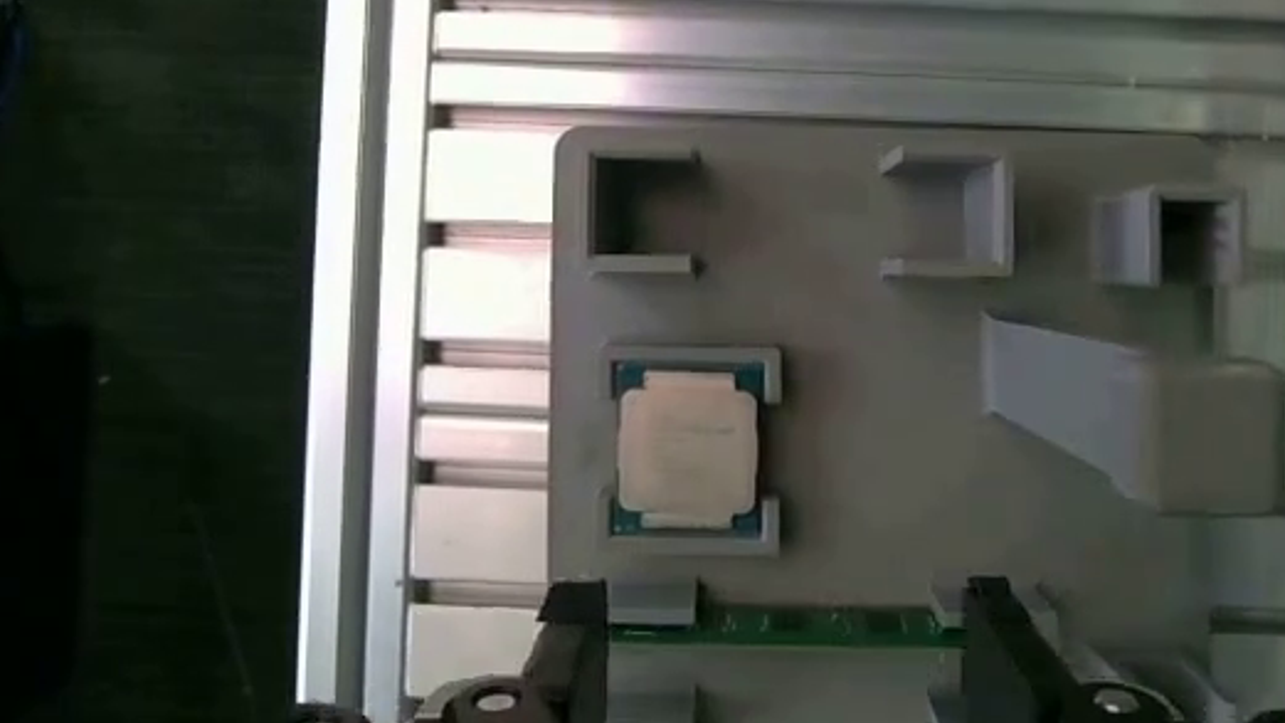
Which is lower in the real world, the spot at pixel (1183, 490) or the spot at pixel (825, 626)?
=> the spot at pixel (825, 626)
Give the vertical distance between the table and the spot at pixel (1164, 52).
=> 0.0 cm
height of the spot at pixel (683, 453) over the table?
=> 1.7 cm
